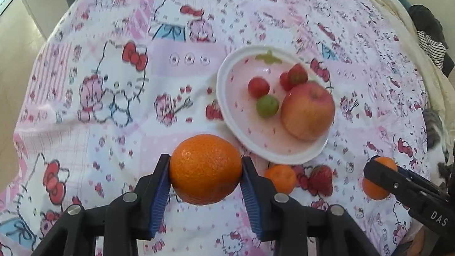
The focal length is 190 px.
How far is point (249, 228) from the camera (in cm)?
18.8
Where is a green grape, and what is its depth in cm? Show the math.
Location: (267, 105)
Opposite edges: (263, 95), (272, 116)
Apparent size = sqrt((272 - 263)^2 + (116 - 95)^2) = 23 px
Physical size ≈ 3.2 cm
Distance from the camera = focal length * physical size / apparent size = 190 * 3.2 / 23 = 26.4 cm
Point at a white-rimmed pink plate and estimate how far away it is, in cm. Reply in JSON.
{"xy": [236, 126], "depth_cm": 23.9}
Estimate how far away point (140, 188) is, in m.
0.084
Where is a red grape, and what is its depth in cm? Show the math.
Location: (258, 86)
Opposite edges: (253, 77), (262, 95)
Apparent size = sqrt((262 - 253)^2 + (95 - 77)^2) = 20 px
Physical size ≈ 2.9 cm
Distance from the camera = focal length * physical size / apparent size = 190 * 2.9 / 20 = 27.6 cm
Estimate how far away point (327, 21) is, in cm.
40.1
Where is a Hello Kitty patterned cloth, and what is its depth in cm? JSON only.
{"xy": [128, 86], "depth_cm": 25.1}
